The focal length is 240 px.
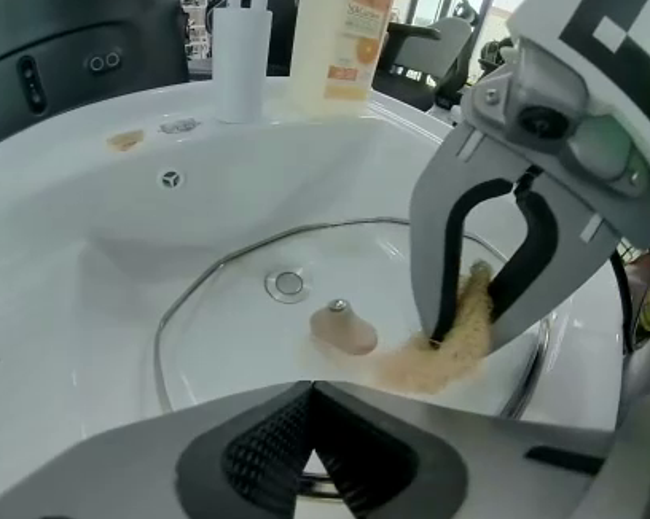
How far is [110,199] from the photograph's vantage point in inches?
6.78

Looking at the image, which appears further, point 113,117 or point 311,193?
point 311,193

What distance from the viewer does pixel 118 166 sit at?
0.165 meters

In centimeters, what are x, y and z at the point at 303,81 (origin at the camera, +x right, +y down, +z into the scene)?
(-2.3, -21.7, 25.6)

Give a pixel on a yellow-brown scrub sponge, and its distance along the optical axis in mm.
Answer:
[443,359], 103 mm

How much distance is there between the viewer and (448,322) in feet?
0.385

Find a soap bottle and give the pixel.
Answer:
(344, 5)

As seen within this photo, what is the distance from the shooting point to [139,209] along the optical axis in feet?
0.642

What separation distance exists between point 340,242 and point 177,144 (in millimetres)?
247

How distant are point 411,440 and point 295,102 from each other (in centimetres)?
34.4

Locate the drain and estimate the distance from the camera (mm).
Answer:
[285,284], 302 mm

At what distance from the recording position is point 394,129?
1.026ft

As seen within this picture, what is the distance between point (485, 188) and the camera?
98 millimetres

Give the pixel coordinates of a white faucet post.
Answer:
(250, 11)

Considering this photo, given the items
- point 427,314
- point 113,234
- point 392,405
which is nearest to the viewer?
point 392,405

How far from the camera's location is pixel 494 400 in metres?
0.224

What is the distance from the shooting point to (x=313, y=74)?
0.242m

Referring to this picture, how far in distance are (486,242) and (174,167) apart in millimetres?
349

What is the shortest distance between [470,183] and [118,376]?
234mm

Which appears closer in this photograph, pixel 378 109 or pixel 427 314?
pixel 427 314

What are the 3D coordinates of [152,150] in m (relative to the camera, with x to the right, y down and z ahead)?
(-0.156, -0.102, 0.179)
